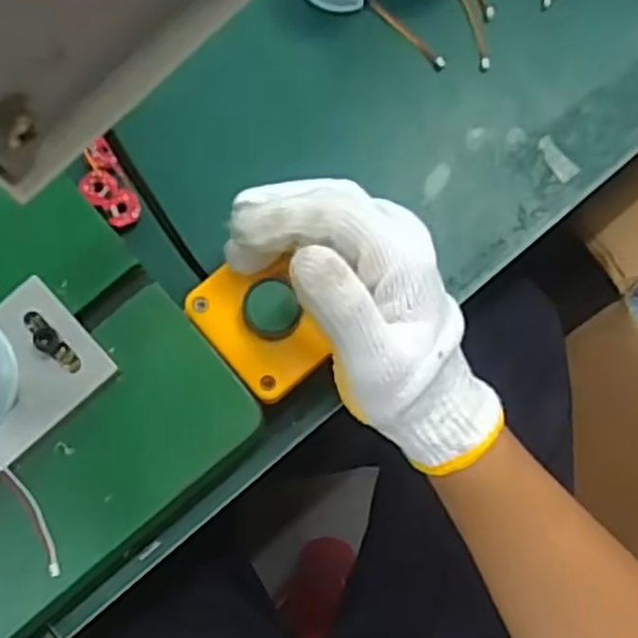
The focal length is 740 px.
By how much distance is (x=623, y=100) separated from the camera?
0.47m

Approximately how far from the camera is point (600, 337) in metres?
0.75

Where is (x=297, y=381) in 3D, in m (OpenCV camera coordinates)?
(-0.012, 0.033, 0.361)

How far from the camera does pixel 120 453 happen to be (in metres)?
0.34

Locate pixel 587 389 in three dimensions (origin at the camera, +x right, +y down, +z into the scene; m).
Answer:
(0.269, 0.077, 0.756)

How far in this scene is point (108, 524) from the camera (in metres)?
0.34

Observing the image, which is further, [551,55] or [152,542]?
[551,55]

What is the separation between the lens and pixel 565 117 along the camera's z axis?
1.525 ft

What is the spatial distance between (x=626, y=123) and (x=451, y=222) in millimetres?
123

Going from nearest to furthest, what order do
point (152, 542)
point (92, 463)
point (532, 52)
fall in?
point (92, 463) < point (152, 542) < point (532, 52)

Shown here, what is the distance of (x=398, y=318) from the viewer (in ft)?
1.11

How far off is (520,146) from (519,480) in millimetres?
198

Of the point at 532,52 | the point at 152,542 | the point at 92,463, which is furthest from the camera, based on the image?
the point at 532,52

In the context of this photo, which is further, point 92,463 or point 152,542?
point 152,542

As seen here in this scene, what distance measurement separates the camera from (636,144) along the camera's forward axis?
46.4cm

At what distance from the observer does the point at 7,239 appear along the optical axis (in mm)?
344

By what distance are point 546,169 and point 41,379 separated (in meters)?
0.31

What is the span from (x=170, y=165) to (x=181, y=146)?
0.01 m

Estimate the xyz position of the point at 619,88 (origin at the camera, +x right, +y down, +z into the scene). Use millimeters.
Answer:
(177, -132, 472)

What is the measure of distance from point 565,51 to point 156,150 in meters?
0.25

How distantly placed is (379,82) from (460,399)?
20.1 centimetres

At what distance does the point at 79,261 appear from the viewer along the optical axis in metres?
0.36
